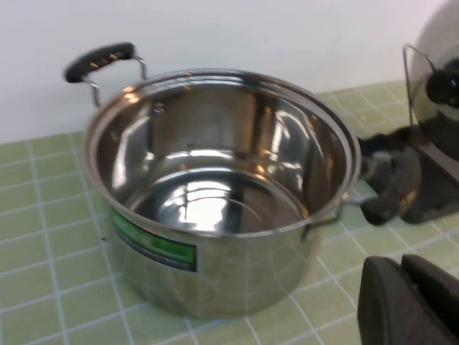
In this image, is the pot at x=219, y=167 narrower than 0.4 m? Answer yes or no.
yes
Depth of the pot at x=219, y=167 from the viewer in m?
The distance from the camera to the pot at x=219, y=167 is 0.519 m.
